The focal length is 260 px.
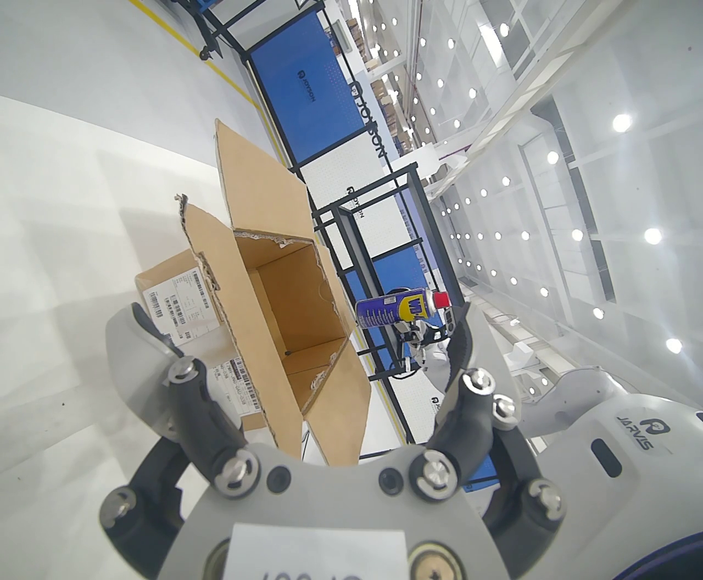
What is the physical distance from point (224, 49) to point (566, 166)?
512.8cm

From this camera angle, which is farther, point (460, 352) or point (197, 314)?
point (197, 314)

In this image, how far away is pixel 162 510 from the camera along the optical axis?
68mm

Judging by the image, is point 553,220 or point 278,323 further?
point 553,220

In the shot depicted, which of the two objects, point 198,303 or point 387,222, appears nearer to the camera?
point 198,303

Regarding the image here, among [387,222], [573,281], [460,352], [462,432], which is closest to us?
[462,432]

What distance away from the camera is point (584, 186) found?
12.611 feet

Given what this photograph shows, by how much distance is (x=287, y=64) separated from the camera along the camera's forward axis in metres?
2.99

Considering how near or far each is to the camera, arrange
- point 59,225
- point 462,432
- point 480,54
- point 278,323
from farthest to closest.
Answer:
1. point 480,54
2. point 278,323
3. point 59,225
4. point 462,432

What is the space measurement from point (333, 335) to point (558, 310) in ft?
20.43

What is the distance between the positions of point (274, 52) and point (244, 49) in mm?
362

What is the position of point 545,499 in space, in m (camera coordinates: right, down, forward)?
(0.052, 0.051, 0.060)

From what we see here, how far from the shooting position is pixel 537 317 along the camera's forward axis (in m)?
5.42

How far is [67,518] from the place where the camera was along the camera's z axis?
0.18m

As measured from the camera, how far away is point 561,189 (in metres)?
4.09

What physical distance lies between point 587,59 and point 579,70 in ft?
0.58

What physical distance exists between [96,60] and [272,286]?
157.8 cm

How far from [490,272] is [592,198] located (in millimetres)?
2551

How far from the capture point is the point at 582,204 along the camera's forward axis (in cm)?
397.2

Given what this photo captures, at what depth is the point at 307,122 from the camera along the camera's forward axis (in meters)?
3.10

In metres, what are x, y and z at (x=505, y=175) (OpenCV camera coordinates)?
(3.266, -2.301, 4.915)

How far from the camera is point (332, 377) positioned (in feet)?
1.36

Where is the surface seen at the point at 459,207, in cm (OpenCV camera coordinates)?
(291.3, -205.8, 609.6)
